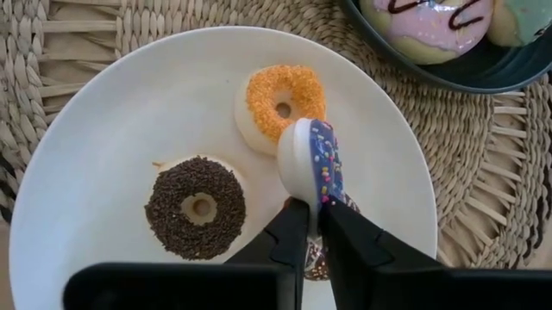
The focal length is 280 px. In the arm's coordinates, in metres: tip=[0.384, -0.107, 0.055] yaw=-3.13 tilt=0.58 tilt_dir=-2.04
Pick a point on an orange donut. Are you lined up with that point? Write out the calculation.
Orange donut: pixel (278, 102)
Spot straight below the gripper: (271, 205)
Gap right in the picture ≈ -0.003 m
Gap up in the picture ≈ 0.051 m
Picture right, in the arm's axes = (cos(yaw), sin(yaw)) = (cos(-3.13), sin(-3.13)) = (-1.000, -0.012)
Picture up, in the arm's axes = (-sin(yaw), cos(yaw)) = (0.012, -1.000)
Move = gap right × picture right + gap up × picture up = -0.003 × (-1.000, -0.012) + 0.051 × (0.012, -1.000) = (0.004, -0.051) m
Target = tip + move = (0.384, -0.107) + (0.004, -0.051) = (0.388, -0.158) m
Distance to move = √(0.004² + (-0.051)²) = 0.051 m
Lined up (within 0.02 m)? 0.051 ≥ 0.02, so no
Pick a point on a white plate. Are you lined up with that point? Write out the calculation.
White plate: pixel (103, 129)
Spot straight below the gripper: (271, 205)
Gap right in the picture ≈ -0.082 m
Gap up in the picture ≈ 0.034 m
Picture right, in the arm's axes = (cos(yaw), sin(yaw)) = (cos(-3.13), sin(-3.13)) = (-1.000, -0.012)
Picture up, in the arm's axes = (-sin(yaw), cos(yaw)) = (0.012, -1.000)
Move = gap right × picture right + gap up × picture up = -0.082 × (-1.000, -0.012) + 0.034 × (0.012, -1.000) = (0.082, -0.033) m
Target = tip + move = (0.384, -0.107) + (0.082, -0.033) = (0.466, -0.140) m
Distance to move = √(0.082² + (-0.033)²) = 0.088 m
Lined up (within 0.02 m)? 0.088 ≥ 0.02, so no
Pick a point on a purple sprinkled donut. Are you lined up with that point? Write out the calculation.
Purple sprinkled donut: pixel (312, 164)
Spot straight below the gripper: (271, 205)
Gap right in the picture ≈ -0.003 m
Gap up in the picture ≈ 0.015 m
Picture right, in the arm's axes = (cos(yaw), sin(yaw)) = (cos(-3.13), sin(-3.13)) = (-1.000, -0.012)
Picture up, in the arm's axes = (-sin(yaw), cos(yaw)) = (0.012, -1.000)
Move = gap right × picture right + gap up × picture up = -0.003 × (-1.000, -0.012) + 0.015 × (0.012, -1.000) = (0.003, -0.015) m
Target = tip + move = (0.384, -0.107) + (0.003, -0.015) = (0.387, -0.122) m
Distance to move = √(0.003² + (-0.015)²) = 0.015 m
Lined up (within 0.02 m)? 0.015 < 0.02, so yes
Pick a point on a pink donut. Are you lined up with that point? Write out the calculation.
Pink donut: pixel (428, 24)
Spot straight below the gripper: (271, 205)
Gap right in the picture ≈ 0.077 m
Gap up in the picture ≈ 0.097 m
Picture right, in the arm's axes = (cos(yaw), sin(yaw)) = (cos(-3.13), sin(-3.13)) = (-1.000, -0.012)
Picture up, in the arm's axes = (-sin(yaw), cos(yaw)) = (0.012, -1.000)
Move = gap right × picture right + gap up × picture up = 0.077 × (-1.000, -0.012) + 0.097 × (0.012, -1.000) = (-0.076, -0.098) m
Target = tip + move = (0.384, -0.107) + (-0.076, -0.098) = (0.308, -0.205) m
Distance to move = √((-0.076)² + (-0.098)²) = 0.124 m
Lined up (within 0.02 m)? 0.124 ≥ 0.02, so no
